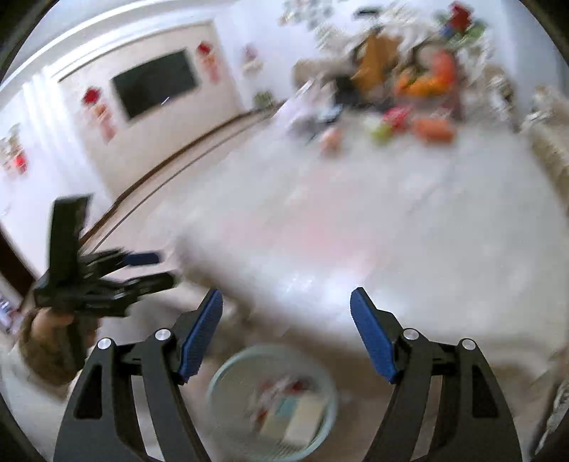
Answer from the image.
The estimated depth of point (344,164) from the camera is 33.7 centimeters.
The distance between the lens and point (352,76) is 54.4 centimeters.
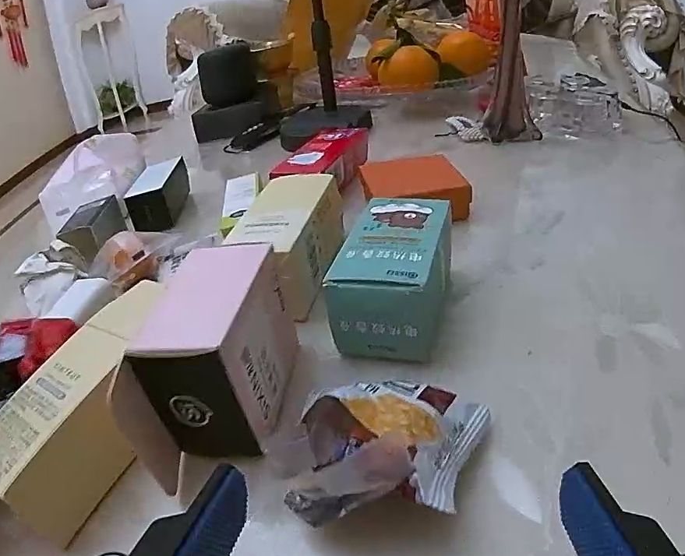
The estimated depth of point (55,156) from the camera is 304.9 centimeters.
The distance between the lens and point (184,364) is 16.5 centimeters.
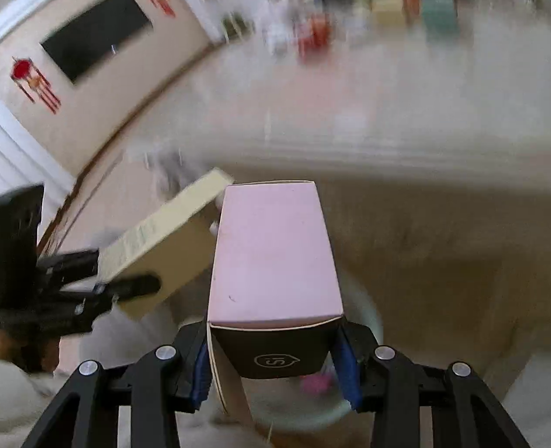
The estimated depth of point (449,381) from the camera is 5.6 centimeters.
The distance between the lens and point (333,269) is 9.2 centimeters.
